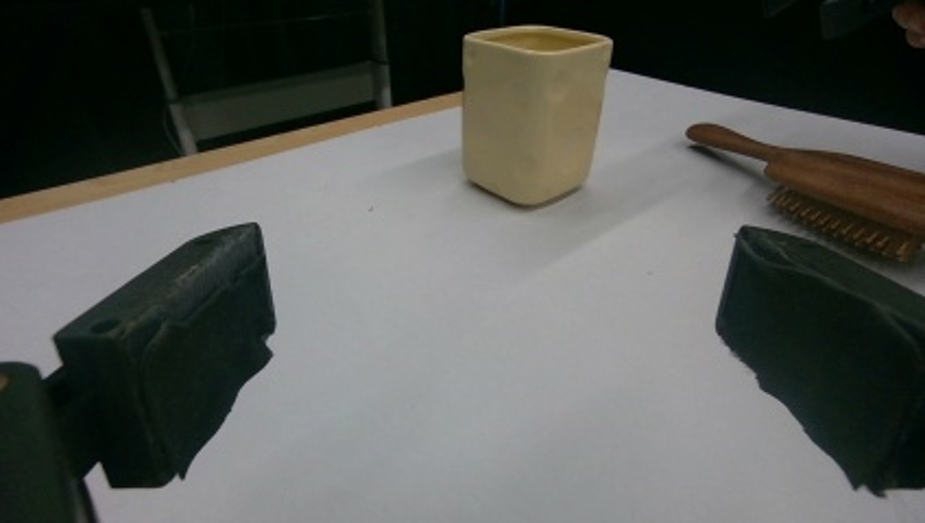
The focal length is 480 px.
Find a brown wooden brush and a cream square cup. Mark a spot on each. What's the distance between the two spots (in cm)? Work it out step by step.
Brown wooden brush: pixel (830, 190), depth ≈ 31.4 cm
Cream square cup: pixel (535, 112), depth ≈ 30.3 cm
Difference in the image plane ≈ 20.5 cm
Depth difference = 31.4 - 30.3 = 1.1 cm
Total distance = sqrt(difference in the image plane^2 + depth difference^2) = sqrt(20.5^2 + 1.1^2) = 20.5 cm
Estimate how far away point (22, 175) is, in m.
1.298
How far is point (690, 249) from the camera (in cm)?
31.2
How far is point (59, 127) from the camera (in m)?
1.292
